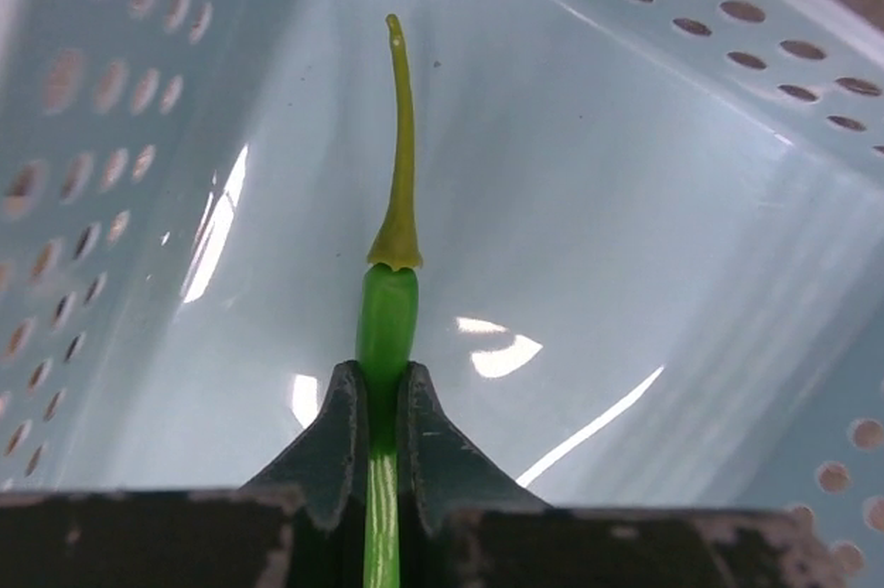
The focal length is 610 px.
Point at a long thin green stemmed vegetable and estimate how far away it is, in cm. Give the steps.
Location: (391, 280)
Endpoints: (357, 326), (414, 329)
Apparent size = √((414 − 357)² + (329 − 326)²) = 57 px
True size ≈ 1.2 cm
Distance from the camera = focal length × true size / apparent size = 610 × 1.2 / 57 = 12.8 cm
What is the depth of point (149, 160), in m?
0.123
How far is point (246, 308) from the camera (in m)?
0.157
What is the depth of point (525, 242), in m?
0.160
